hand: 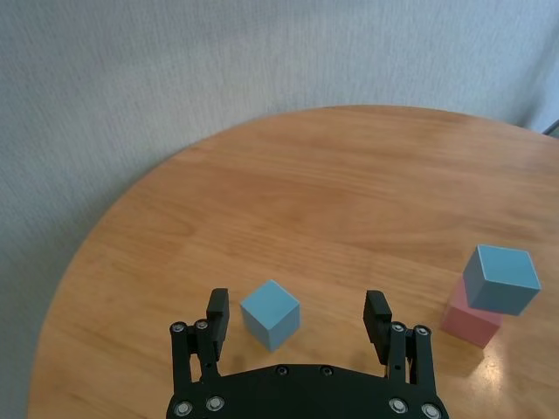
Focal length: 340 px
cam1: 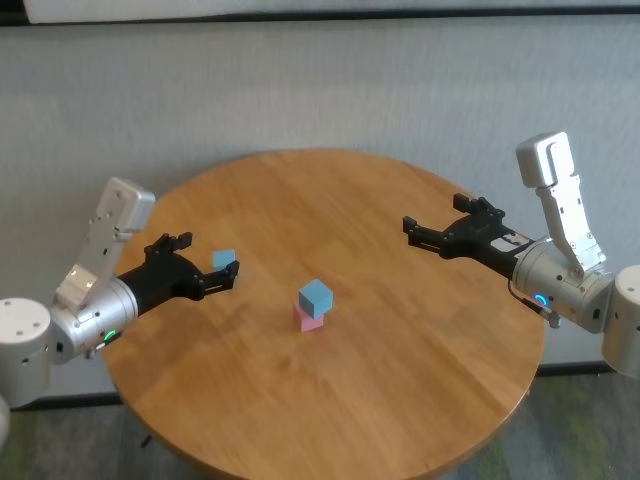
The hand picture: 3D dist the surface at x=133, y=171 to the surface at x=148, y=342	9.8 inches
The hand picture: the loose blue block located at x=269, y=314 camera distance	8.9 inches
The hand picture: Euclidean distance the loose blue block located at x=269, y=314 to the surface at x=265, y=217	5.2 inches
